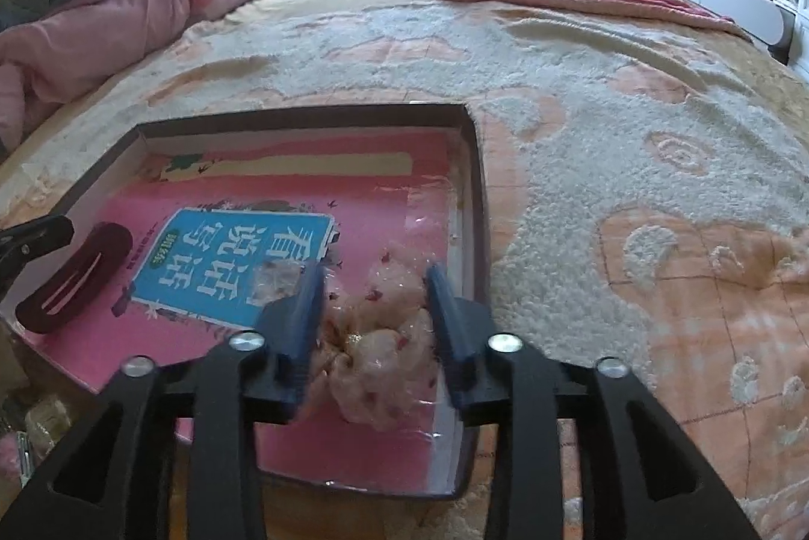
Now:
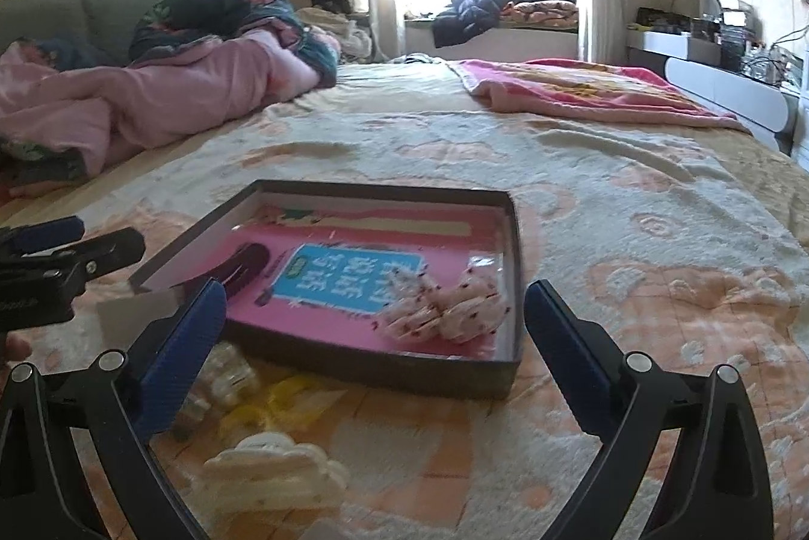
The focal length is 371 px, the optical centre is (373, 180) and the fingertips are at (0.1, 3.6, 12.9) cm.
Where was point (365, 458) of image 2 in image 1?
out of view
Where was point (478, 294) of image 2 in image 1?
[401, 314]
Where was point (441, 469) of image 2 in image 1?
out of view
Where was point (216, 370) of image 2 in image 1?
[46, 437]
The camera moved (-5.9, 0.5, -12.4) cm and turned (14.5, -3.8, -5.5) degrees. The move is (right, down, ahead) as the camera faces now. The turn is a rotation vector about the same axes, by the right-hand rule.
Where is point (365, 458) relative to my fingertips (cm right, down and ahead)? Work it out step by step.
Same point in image 1: out of view, so can't triangulate
Depth ≈ 15.3 cm
Right of the camera ≈ -0.4 cm
Down from the camera ≈ 14.5 cm
Offset = (right, down, depth) − fingertips = (-0.4, 14.5, 15.3) − (0.1, 3.6, 12.9) = (-0.5, 10.9, 2.4) cm
Would the fingertips close on that exact spot? no
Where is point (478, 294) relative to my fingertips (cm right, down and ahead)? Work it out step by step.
Same point in image 1: (401, 314)
Lens distortion: small
With the camera's turn undone = (401, 314) rotated by (-14.5, 3.8, 5.5) degrees = (412, 439)
Parallax in y = 439 − 294 = 145 px
Pixels from centre = 439 − 180 = 259 px
Depth = (focal length × move down − pixels from centre × move ahead) ÷ parallax = (371 × 0.5 − 259 × (-12.4)) ÷ 145 = (185.5 − (-3211.6)) ÷ 145 = 3397.1 ÷ 145 = 23.4 cm
Right of the camera ≈ 7.0 cm
Down from the camera ≈ 7.6 cm
Offset = (right, down, depth) − fingertips = (7.0, 7.6, 23.4) − (0.1, 3.6, 12.9) = (6.9, 4.0, 10.5) cm
Would the fingertips close on that exact spot? no
